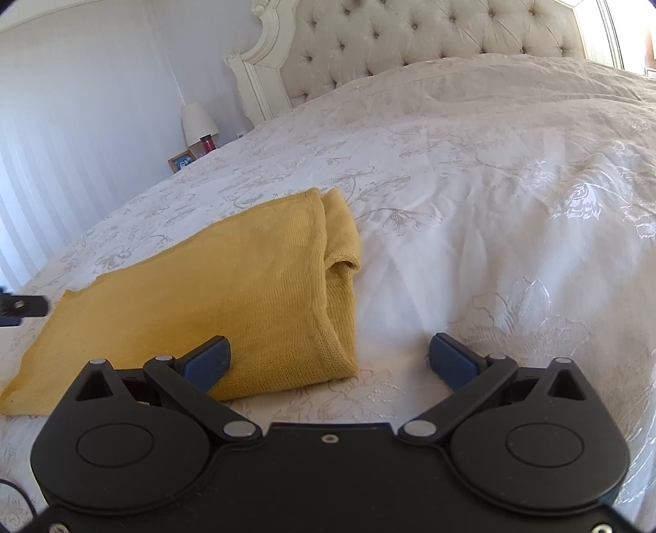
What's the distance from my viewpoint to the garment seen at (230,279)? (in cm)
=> Roughly 20.6 centimetres from the viewpoint.
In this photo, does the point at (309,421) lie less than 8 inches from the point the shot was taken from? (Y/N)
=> Y
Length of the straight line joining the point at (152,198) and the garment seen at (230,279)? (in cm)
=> That's roughly 70.2 centimetres.
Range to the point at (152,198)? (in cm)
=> 72.7 centimetres.
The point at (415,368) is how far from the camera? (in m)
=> Around 0.116 metres.
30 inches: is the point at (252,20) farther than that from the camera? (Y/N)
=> Y
